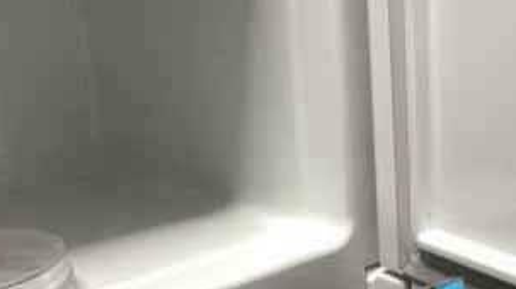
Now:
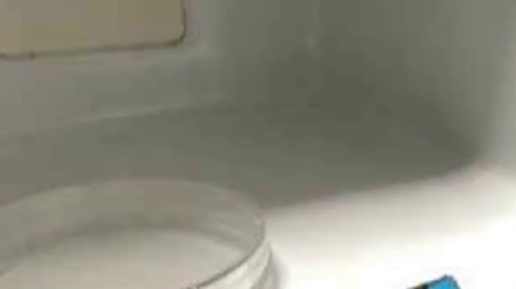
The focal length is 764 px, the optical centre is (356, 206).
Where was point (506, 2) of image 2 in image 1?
[236, 81]
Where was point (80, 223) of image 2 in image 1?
out of view
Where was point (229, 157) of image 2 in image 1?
[26, 221]
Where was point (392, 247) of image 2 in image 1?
[167, 260]
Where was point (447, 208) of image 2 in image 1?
[209, 233]
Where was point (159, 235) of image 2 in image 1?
out of view
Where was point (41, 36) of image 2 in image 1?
out of view
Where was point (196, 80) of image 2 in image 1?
out of view
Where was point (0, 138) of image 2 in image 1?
out of view
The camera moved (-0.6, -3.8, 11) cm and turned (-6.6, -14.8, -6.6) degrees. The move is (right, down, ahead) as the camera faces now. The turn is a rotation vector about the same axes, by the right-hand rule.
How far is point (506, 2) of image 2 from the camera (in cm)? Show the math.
Match in image 1: (236, 81)
Lens distortion: small
Corrected for the turn = (236, 81) rotated by (6.6, 14.8, 6.6) degrees = (455, -13)
Disparity in x = 455 − 506 = -51 px
Pixels from centre = 455 − 356 = 99 px
Depth = (focal length × move right − pixels from centre × move ahead) ÷ disparity = (764 × (-0.6) − 99 × 11) ÷ (-51) = (-458.4 − 1089) ÷ (-51) = -1547.4 ÷ (-51) = 30.3 cm
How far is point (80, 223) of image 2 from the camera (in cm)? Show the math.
Match in image 1: out of view, so can't triangulate
Depth by eye ≈ 28.2 cm
